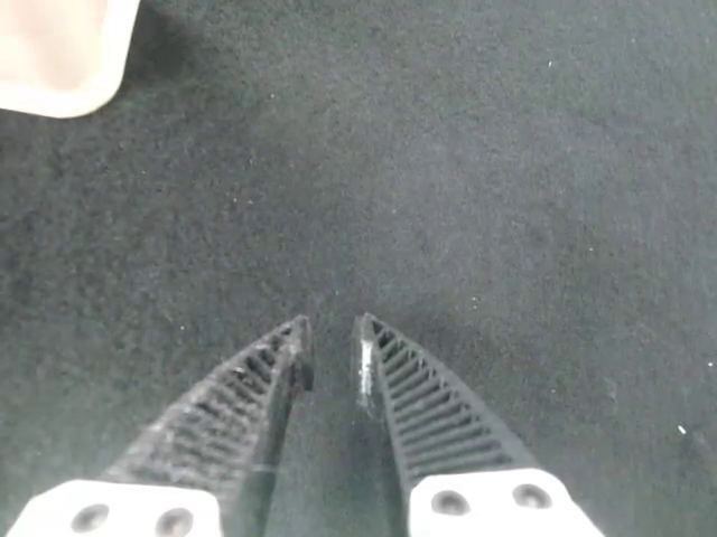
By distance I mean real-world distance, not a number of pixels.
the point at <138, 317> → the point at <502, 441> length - 112 mm
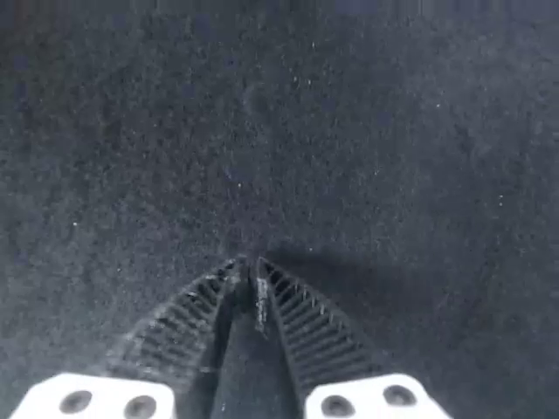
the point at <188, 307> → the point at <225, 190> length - 49 mm
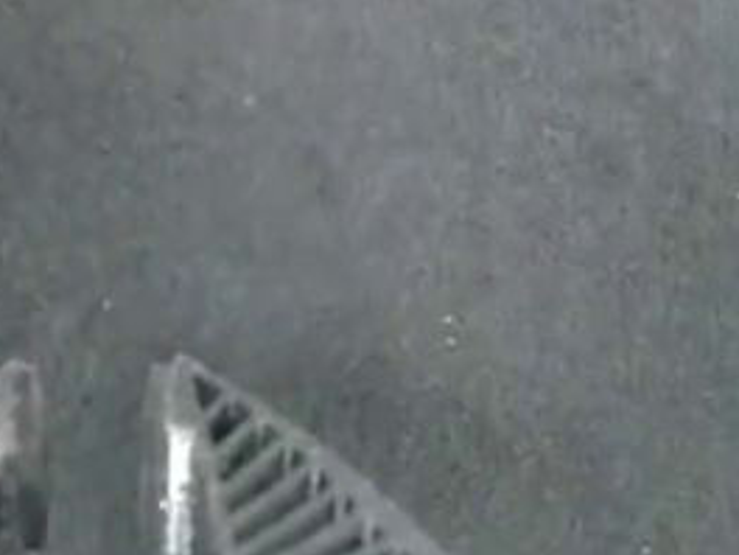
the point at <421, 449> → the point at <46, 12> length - 79 mm
